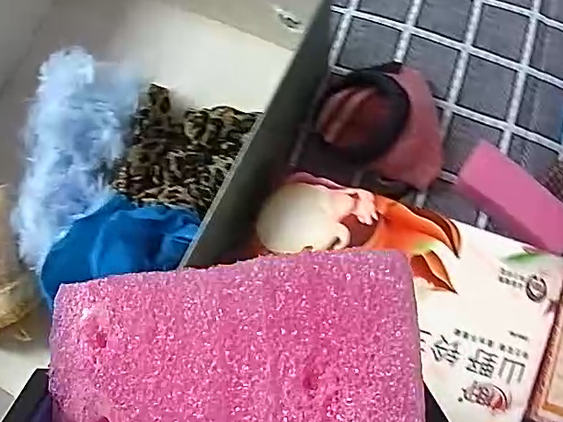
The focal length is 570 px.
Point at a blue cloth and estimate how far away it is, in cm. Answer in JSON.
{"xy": [117, 239], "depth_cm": 24.7}
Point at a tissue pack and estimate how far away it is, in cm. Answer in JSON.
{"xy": [488, 331], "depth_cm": 23.2}
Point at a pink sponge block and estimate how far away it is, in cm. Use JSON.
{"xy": [237, 383], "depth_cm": 9.1}
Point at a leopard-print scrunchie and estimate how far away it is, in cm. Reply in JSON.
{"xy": [184, 143], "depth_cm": 31.9}
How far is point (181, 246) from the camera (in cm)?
25.7
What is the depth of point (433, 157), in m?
0.297
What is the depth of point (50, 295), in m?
0.264
